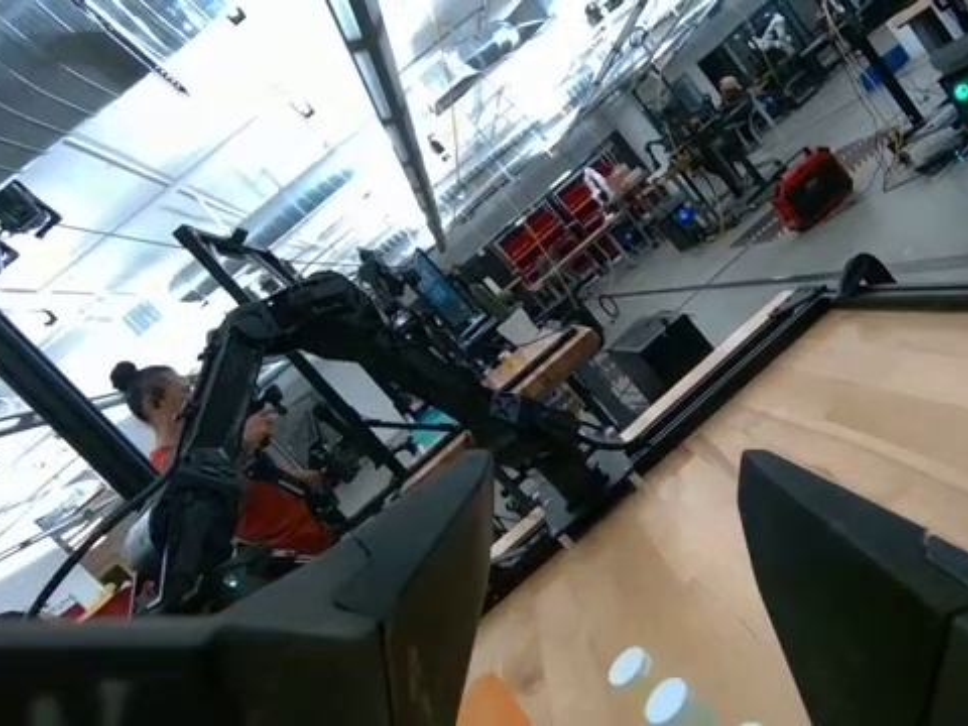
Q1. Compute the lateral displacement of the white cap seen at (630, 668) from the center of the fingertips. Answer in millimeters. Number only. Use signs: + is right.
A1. 26

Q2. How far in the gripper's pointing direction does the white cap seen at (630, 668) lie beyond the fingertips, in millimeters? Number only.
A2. 196

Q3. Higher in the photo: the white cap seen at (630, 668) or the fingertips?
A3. the fingertips

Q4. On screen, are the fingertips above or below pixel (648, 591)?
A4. above

